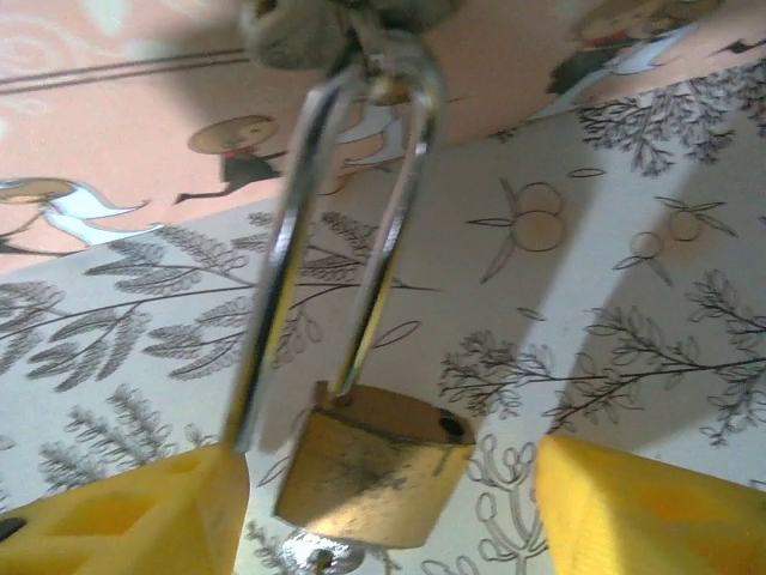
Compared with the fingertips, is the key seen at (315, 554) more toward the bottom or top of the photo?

bottom

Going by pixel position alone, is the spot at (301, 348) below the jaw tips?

no

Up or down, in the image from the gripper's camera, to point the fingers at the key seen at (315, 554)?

down

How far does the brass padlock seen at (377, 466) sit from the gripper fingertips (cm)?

1.4

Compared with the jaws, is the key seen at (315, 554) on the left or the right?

left

